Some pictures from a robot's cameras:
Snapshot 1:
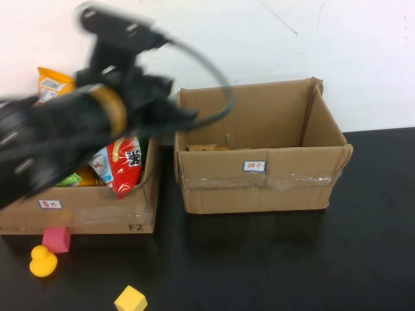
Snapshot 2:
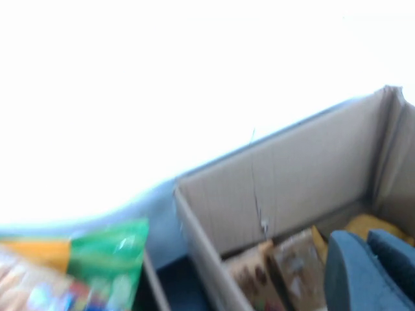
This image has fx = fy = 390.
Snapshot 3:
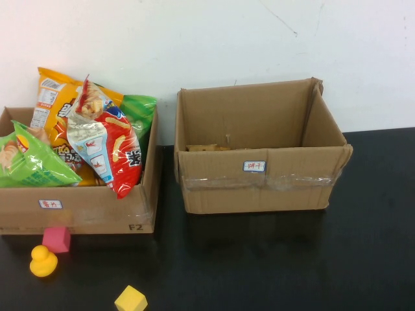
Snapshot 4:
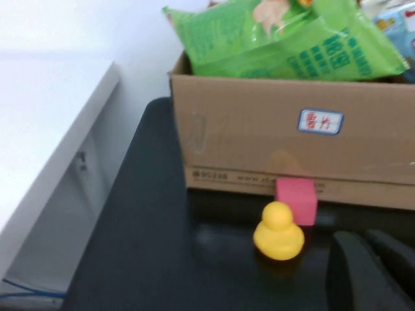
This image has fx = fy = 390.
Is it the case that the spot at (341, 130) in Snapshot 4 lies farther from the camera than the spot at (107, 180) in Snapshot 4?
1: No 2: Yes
1
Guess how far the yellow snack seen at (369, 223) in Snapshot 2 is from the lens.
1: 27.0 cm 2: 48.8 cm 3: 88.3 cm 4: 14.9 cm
2
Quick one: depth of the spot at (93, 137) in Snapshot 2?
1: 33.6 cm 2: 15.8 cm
1
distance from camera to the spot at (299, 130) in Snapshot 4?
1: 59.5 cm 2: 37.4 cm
2
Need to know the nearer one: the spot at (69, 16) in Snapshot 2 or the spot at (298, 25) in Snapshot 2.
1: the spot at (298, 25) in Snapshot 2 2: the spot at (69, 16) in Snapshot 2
2
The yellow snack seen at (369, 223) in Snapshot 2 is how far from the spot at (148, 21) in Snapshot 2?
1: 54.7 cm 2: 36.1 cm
2
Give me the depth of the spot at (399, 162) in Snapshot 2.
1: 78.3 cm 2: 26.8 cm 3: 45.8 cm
3
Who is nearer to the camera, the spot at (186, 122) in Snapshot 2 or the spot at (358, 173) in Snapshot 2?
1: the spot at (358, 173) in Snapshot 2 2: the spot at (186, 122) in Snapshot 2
2
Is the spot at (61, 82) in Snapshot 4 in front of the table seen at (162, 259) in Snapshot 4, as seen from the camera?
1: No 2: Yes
1
